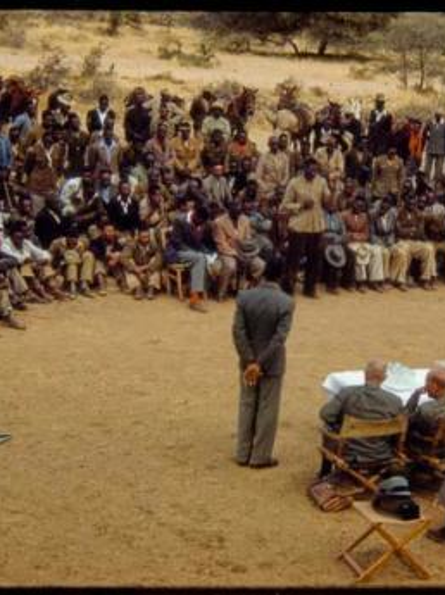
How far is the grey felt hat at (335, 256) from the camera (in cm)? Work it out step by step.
Endpoints: (337, 243), (337, 269)
Actual span: about 36.6 cm
Span in pixels = 269 - 243 = 26 px
Focal length: about 1120 px
Distance from the camera = focal length * actual span / span in pixels = 1120 * 36.6 / 26 = 1576.6 cm
